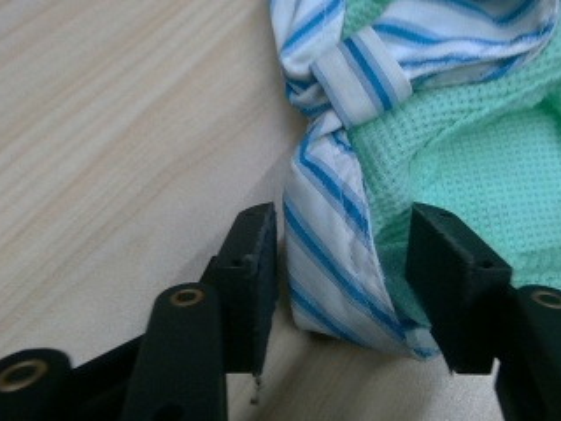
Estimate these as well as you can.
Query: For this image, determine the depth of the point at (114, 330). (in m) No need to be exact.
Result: 0.11
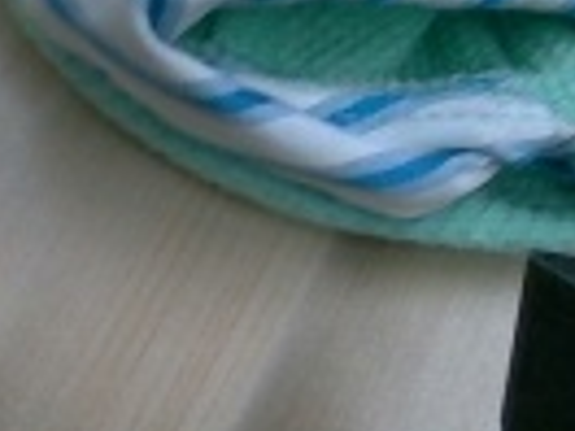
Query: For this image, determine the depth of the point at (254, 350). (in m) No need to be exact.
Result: 0.13
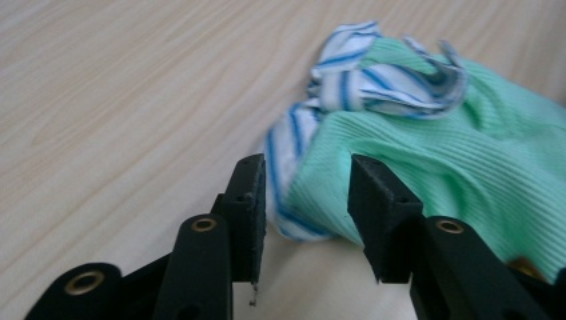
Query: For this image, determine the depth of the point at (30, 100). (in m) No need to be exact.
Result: 0.17
